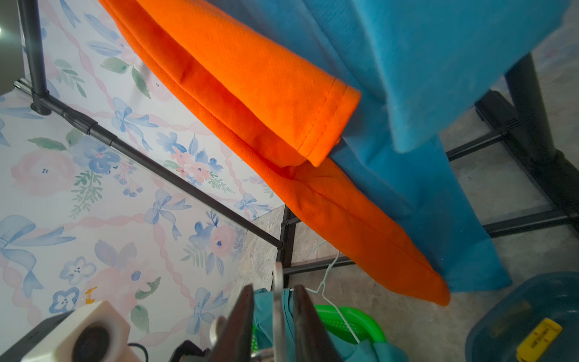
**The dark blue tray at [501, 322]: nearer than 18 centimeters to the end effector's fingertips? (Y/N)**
N.

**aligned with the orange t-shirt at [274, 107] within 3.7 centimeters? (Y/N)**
N.

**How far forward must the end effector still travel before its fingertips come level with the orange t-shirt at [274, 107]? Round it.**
0.05 meters.

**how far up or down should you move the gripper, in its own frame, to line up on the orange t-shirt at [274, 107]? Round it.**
Up: 0.07 meters.

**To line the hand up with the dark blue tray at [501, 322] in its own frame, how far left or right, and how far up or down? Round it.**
Right: 0.27 meters / down: 0.16 meters.

